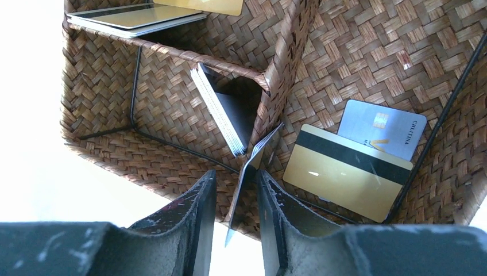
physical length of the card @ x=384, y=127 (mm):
56
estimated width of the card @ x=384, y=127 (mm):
32
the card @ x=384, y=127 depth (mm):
186
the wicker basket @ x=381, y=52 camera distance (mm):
178
